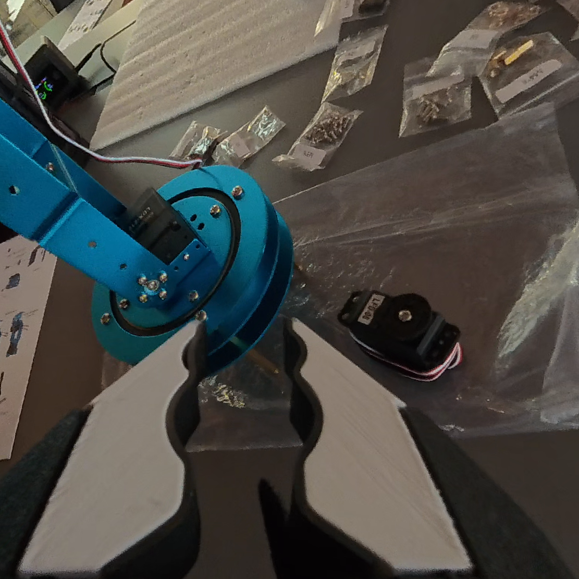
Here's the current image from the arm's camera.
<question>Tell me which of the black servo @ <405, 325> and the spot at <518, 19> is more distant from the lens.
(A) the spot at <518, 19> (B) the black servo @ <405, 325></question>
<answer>A</answer>
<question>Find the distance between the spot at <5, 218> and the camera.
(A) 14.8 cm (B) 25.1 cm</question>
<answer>A</answer>
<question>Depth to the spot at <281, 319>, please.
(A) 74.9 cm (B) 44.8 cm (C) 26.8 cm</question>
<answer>C</answer>
